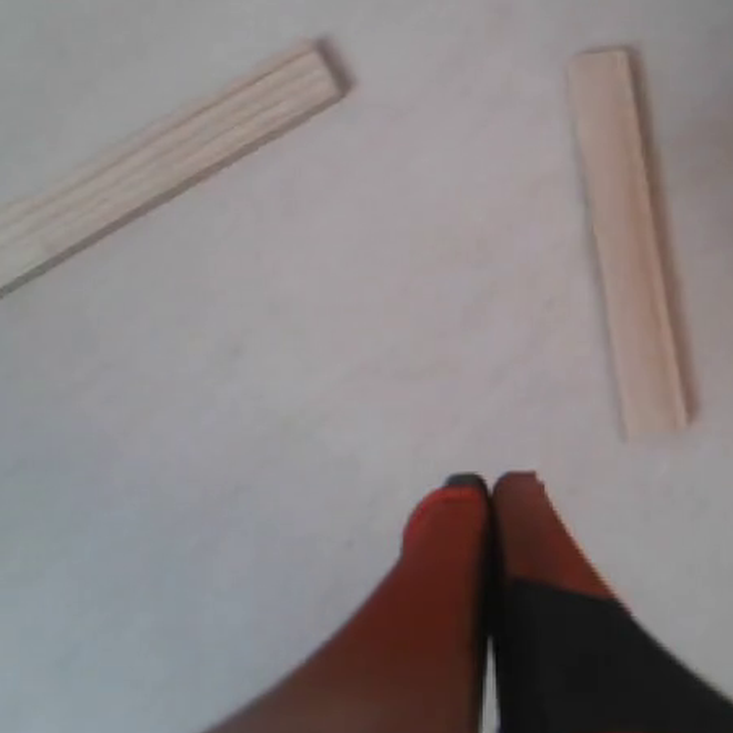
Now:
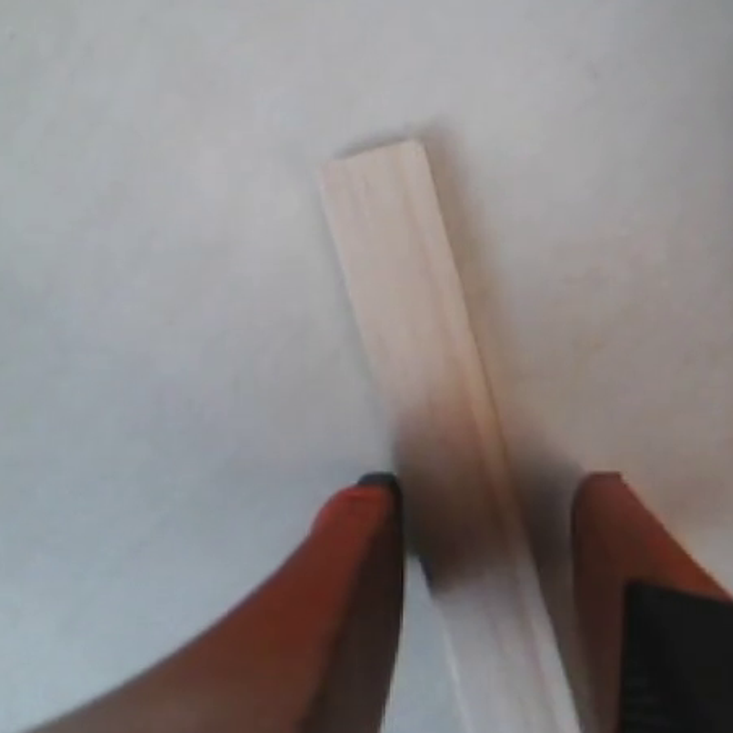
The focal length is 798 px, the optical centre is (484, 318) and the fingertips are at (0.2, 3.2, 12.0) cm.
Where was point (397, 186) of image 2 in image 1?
[610, 76]
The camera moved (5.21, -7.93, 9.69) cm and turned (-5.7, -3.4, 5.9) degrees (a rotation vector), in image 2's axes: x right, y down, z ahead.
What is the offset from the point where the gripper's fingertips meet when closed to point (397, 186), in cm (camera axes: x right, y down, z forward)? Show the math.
Match in image 1: (610, 76)
Lens distortion: small
With the camera's turn undone = (610, 76) rotated by (5.7, 3.4, -5.9) degrees = (634, -32)
Shift in x = 634 - 397 = 237 px
Pixels from centre = 634 - 484 = 150 px
Depth = (focal length * move right - pixels from centre * move ahead) / shift = (798 * 5.21 - 150 * 9.69) / 237 = (4157.58 - 1453.5) / 237 = 2704.08 / 237 = 11.4 cm
Right of the camera = (x - centre x) * depth / focal length = (397 - 484) * 11.4 / 798 = -1.2 cm
Down from the camera = (y - centre y) * depth / focal length = (186 - 318) * 11.4 / 798 = -1.9 cm
From the fingertips = (right, down, depth) - fingertips = (-1.2, -1.9, 11.4) - (0.2, 3.2, 12.0) = (-1.4, -5.1, -0.6) cm
Would closing now pinch that exact spot? no
